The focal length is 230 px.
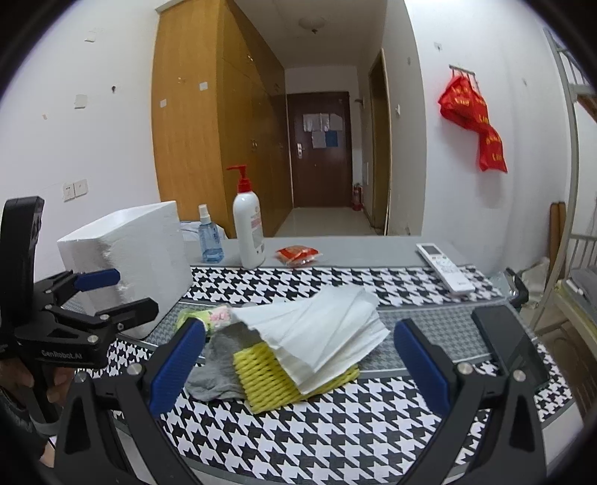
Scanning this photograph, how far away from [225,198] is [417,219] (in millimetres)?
1275

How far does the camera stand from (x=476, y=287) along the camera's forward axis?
0.32 meters

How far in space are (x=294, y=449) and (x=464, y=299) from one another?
1.083ft

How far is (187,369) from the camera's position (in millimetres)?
82

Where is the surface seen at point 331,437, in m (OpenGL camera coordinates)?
(0.028, -0.159, -0.150)

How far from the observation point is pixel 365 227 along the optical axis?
287.4cm

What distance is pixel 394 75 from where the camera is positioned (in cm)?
129.2

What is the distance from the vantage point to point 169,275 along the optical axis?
328mm

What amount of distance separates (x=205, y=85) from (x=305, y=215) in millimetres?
2566

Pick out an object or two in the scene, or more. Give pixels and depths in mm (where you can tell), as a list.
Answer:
- black phone (508, 347)
- white foam box (131, 261): 236 mm
- white pump bottle (248, 231): 413 mm
- green tissue packet (205, 317)
- white remote (444, 267): 357 mm
- yellow foam net (276, 377)

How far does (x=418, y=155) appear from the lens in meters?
1.19

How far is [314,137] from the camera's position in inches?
135.97

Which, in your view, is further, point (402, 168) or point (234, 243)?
point (402, 168)

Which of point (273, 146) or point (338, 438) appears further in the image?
point (273, 146)

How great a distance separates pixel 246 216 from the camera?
40.3 cm

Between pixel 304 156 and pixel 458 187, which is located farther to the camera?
pixel 304 156

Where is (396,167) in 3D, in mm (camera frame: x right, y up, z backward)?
(818, 720, -1690)

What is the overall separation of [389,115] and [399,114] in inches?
11.20
